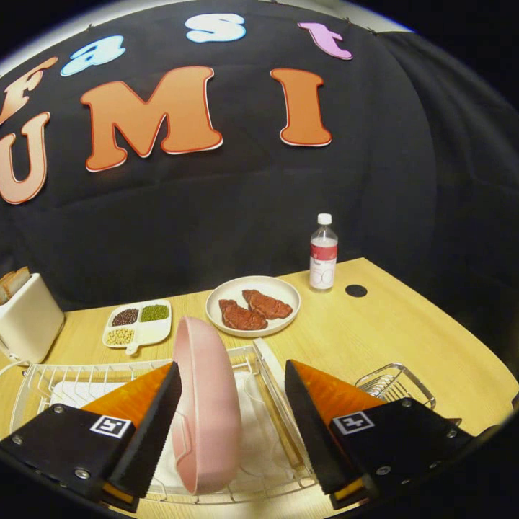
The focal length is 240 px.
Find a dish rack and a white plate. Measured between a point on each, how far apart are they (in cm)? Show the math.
Dish rack: at (272, 431), depth ≈ 21.3 cm
White plate: at (272, 287), depth ≈ 52.7 cm
Offset in the image plane ≈ 18.0 cm
Depth offset = 52.7 − 21.3 = 31.4 cm
Distance = √(offset in the image plane² + depth offset²) = √(18.0² + 31.4²) = 36.2 cm
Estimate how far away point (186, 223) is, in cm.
58.7
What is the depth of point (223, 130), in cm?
48.3
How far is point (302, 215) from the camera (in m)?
0.615
